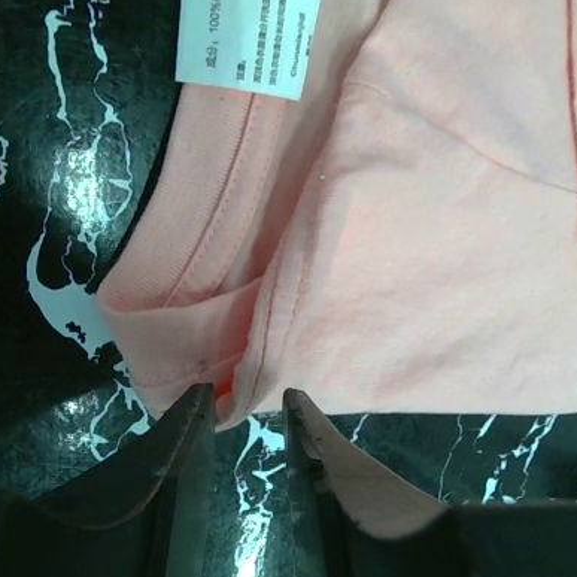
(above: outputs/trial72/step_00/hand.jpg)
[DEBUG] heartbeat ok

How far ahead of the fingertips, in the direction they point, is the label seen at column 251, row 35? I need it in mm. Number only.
61
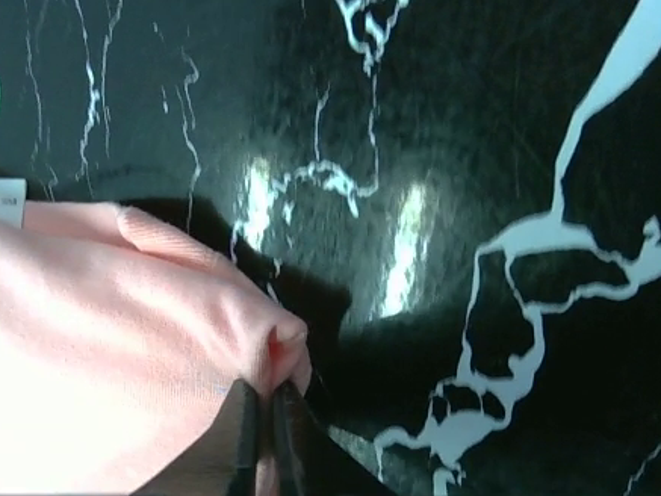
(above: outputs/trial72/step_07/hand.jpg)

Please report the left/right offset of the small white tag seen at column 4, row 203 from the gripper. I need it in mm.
90 left
